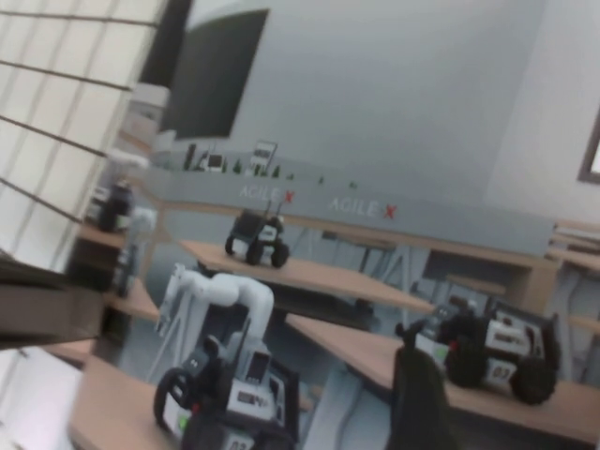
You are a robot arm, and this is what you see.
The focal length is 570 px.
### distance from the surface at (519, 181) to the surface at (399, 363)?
0.081 metres.

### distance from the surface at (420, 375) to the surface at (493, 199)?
0.080 metres.

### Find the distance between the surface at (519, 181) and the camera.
0.163 metres.

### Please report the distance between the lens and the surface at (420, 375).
0.101 metres.

